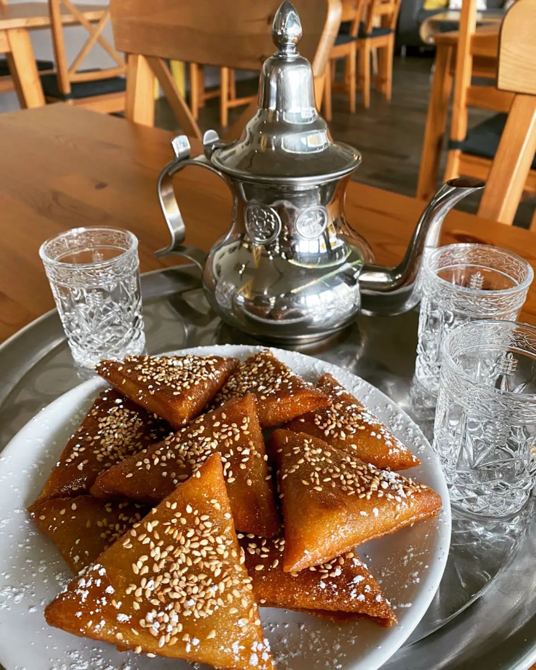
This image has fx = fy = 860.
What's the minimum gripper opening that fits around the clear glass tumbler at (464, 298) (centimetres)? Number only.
6.2
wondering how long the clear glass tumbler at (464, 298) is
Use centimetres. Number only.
9.2
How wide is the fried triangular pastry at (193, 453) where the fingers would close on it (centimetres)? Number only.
6.1
